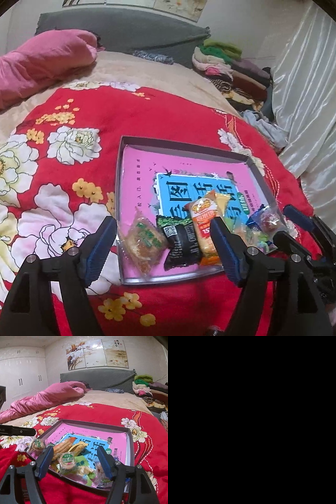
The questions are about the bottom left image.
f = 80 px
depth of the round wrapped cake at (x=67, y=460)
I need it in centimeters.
It's about 14.2 cm away.
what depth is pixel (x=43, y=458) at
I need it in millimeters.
74 mm or so.
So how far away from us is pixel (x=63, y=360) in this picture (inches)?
About 80.9 in.
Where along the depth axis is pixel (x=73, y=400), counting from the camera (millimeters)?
931 mm, roughly.
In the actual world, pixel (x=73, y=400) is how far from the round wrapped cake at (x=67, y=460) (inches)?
I get 33.7 in.
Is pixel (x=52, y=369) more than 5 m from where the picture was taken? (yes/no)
No
